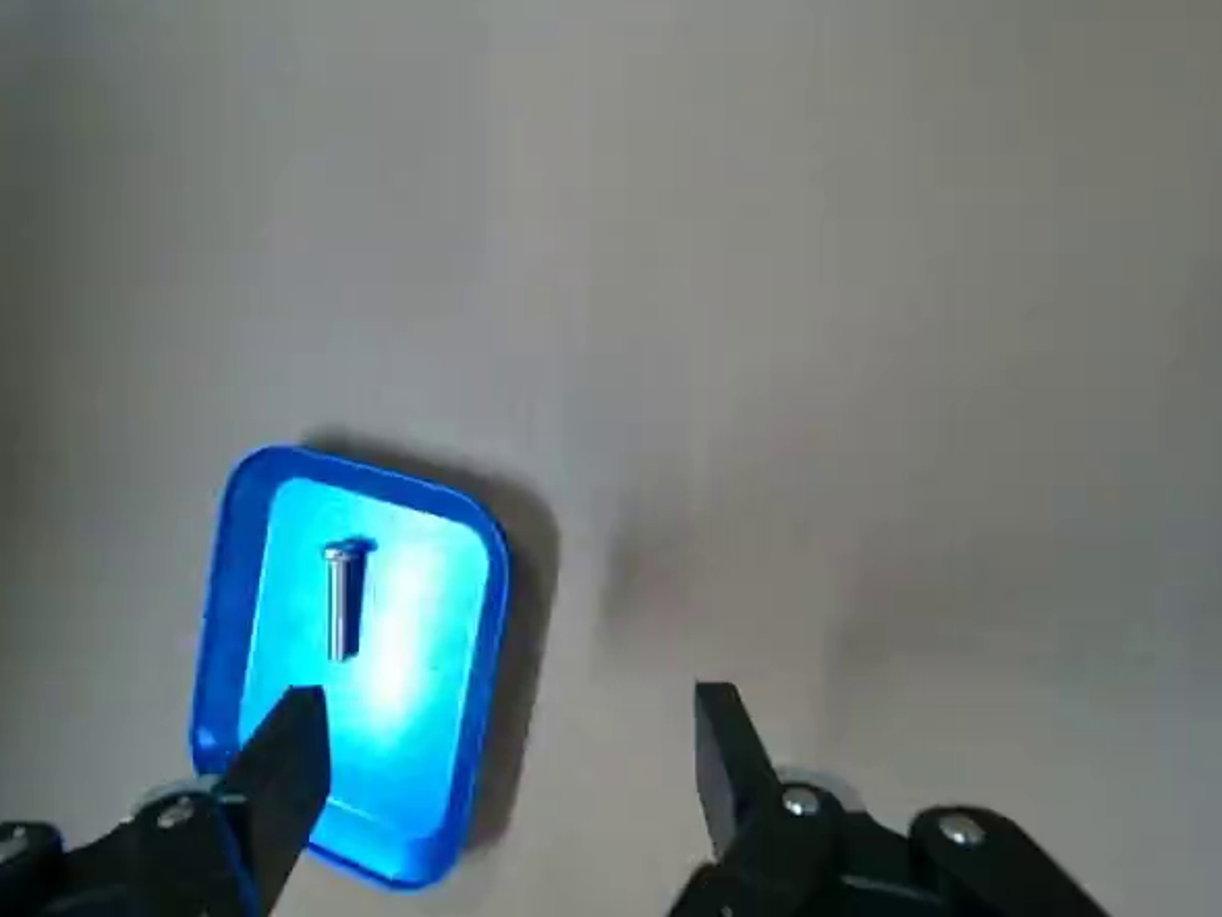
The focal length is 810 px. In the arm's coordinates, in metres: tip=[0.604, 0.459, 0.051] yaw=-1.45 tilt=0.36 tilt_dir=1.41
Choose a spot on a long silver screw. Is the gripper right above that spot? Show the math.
Long silver screw: at (337, 602)
Spot straight below the gripper: (594, 637)
Gap right in the picture ≈ -0.069 m
Gap up in the picture ≈ 0.006 m
Picture right, in the arm's axes = (cos(yaw), sin(yaw)) = (cos(-1.45), sin(-1.45)) = (0.121, -0.993)
Picture up, in the arm's axes = (-sin(yaw), cos(yaw)) = (0.993, 0.121)
Move = gap right × picture right + gap up × picture up = -0.069 × (0.121, -0.993) + 0.006 × (0.993, 0.121) = (-0.002, 0.069) m
Target = tip + move = (0.604, 0.459) + (-0.002, 0.069) = (0.602, 0.528) m
Distance to move = √((-0.002)² + 0.069²) = 0.069 m
Lined up (within 0.02 m)? 0.069 ≥ 0.02, so no
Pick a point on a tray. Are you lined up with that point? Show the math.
Tray: at (349, 660)
Spot straight below the gripper: (594, 637)
Gap right in the picture ≈ -0.071 m
Gap up in the picture ≈ -0.013 m
Picture right, in the arm's axes = (cos(yaw), sin(yaw)) = (cos(-1.45), sin(-1.45)) = (0.121, -0.993)
Picture up, in the arm's axes = (-sin(yaw), cos(yaw)) = (0.993, 0.121)
Move = gap right × picture right + gap up × picture up = -0.071 × (0.121, -0.993) + (-0.013) × (0.993, 0.121) = (-0.021, 0.069) m
Target = tip + move = (0.604, 0.459) + (-0.021, 0.069) = (0.583, 0.528) m
Distance to move = √((-0.021)² + 0.069²) = 0.072 m
Lined up (within 0.02 m)? 0.072 ≥ 0.02, so no
